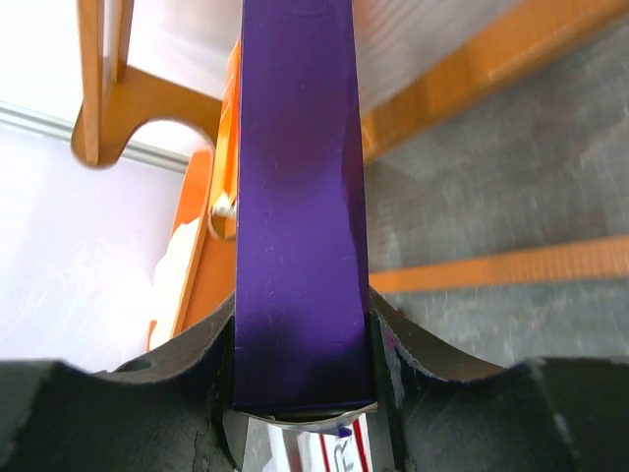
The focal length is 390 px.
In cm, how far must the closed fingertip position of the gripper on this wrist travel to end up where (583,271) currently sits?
16.9

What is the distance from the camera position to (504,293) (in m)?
0.278

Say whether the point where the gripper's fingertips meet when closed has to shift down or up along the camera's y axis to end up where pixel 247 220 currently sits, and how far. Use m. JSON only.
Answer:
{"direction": "up", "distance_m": 0.025}

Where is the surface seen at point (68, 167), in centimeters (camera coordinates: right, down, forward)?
(-43.7, -12.4, 68.1)

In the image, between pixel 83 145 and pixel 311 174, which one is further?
pixel 83 145

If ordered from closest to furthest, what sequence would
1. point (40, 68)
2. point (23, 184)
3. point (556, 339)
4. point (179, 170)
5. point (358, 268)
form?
point (358, 268) → point (556, 339) → point (40, 68) → point (23, 184) → point (179, 170)

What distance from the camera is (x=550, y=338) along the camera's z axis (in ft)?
0.798

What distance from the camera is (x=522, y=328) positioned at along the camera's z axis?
261 millimetres

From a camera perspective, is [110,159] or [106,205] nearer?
[110,159]

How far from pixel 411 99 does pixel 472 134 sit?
7.97 inches

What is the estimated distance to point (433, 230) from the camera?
354mm

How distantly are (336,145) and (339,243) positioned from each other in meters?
0.031

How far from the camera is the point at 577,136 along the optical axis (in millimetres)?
254

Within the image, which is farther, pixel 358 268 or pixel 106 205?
pixel 106 205

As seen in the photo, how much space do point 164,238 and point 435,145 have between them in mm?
562

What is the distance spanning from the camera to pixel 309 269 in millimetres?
106

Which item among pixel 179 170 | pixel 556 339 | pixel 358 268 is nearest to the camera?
pixel 358 268

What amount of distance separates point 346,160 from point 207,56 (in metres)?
0.373

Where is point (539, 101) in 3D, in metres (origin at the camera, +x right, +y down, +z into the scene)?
(0.169, -0.101, 0.285)

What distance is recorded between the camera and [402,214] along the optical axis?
399 mm

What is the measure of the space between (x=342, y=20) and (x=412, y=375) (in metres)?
0.119

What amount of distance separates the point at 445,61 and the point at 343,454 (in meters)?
0.323

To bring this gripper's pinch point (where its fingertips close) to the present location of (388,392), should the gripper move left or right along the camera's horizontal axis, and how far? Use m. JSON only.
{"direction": "right", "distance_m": 0.018}

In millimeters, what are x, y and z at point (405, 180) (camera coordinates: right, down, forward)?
(98, -60, 405)

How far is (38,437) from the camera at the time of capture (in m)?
0.032

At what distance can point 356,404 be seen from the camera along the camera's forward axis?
0.098m

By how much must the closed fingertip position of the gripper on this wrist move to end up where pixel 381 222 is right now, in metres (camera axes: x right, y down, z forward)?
(0.079, -0.036, 0.278)
